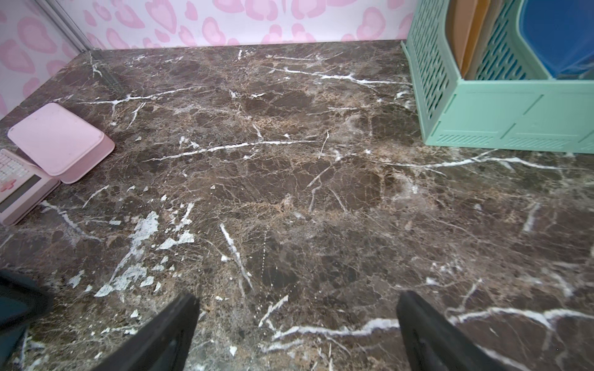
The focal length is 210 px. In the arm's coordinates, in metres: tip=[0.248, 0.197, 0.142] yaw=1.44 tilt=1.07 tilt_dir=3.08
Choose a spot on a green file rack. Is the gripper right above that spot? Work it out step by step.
Green file rack: pixel (498, 112)
Going straight down, the gripper lands at: (313, 323)
Offset right in the picture ≈ 0.221 m
Offset up in the picture ≈ 0.187 m
Picture right, in the arm's axes = (cos(yaw), sin(yaw)) = (cos(1.44), sin(1.44)) = (0.130, 0.991)
Picture up, in the arm's axes = (-sin(yaw), cos(yaw)) = (-0.991, 0.130)
Move = offset right × picture right + offset up × picture up = 0.221 × (0.130, 0.991) + 0.187 × (-0.991, 0.130) = (-0.157, 0.243) m
Target = tip + move = (0.248, 0.197) + (-0.157, 0.243) = (0.091, 0.440) m
Distance to move = √((-0.157)² + 0.243²) = 0.289 m
Lined up (within 0.02 m)? 0.289 ≥ 0.02, so no
